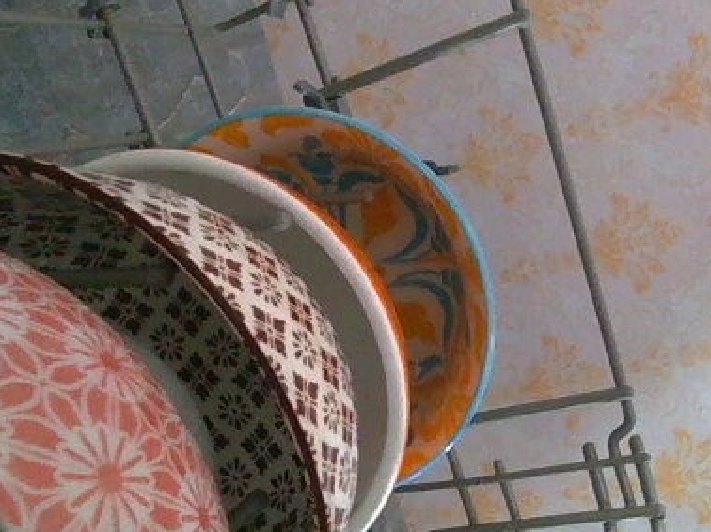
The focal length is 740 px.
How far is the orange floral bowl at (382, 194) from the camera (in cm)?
20.6
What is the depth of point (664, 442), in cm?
43.9
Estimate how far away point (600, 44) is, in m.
0.412
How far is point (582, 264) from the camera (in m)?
0.438
